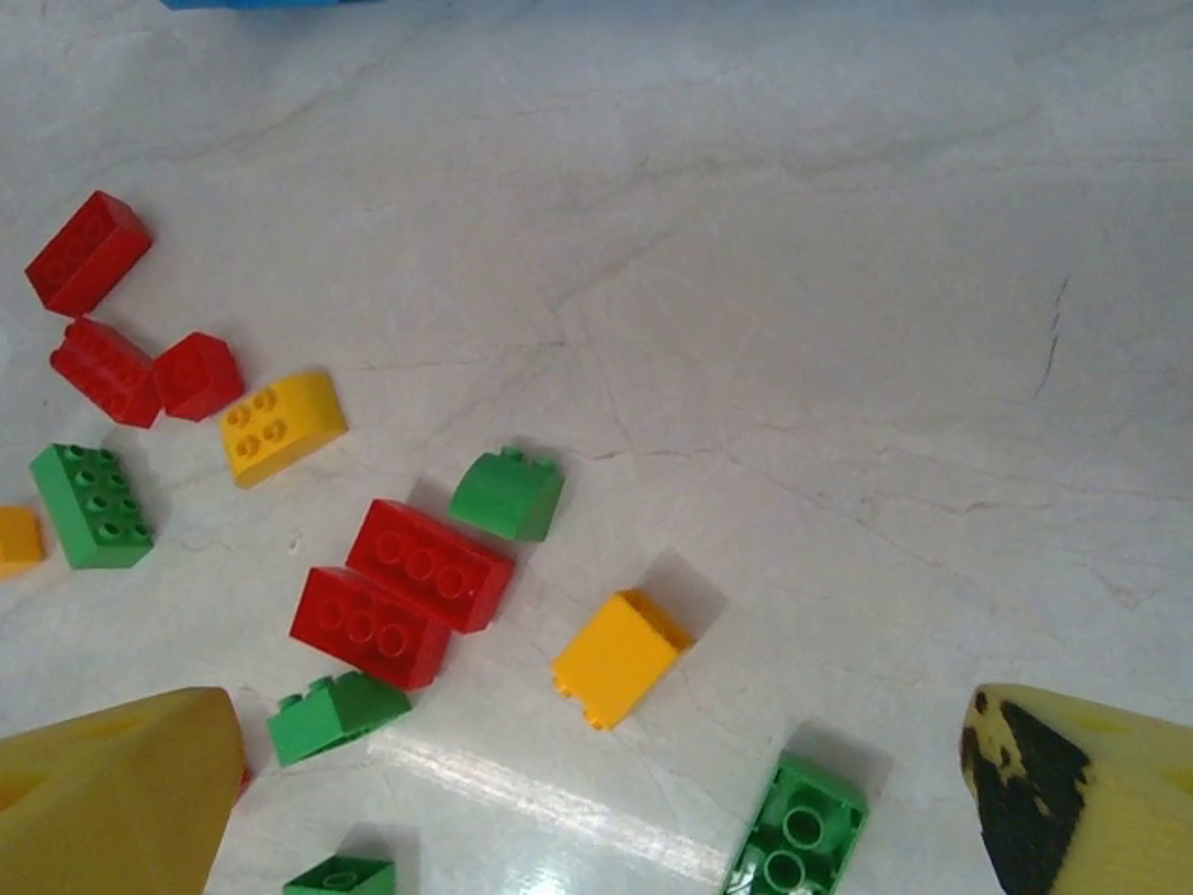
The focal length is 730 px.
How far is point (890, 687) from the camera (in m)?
0.259
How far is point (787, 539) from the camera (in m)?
0.277
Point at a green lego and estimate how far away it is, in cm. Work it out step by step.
Location: (94, 508)
Opposite edges: (67, 445), (118, 568)
Apparent size = √((118 - 67)² + (568 - 445)²) = 133 px
Actual size ≈ 6.6 cm
Distance from the camera = focal length · actual size / apparent size = 730 · 6.6 / 133 = 36.2 cm
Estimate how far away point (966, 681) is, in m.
0.252
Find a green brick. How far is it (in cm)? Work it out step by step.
Location: (345, 707)
Opposite edges: (323, 680), (347, 740)
Apparent size = √((347 - 323)² + (740 - 680)²) = 65 px
Actual size ≈ 2.4 cm
Distance from the camera = focal length · actual size / apparent size = 730 · 2.4 / 65 = 27.0 cm
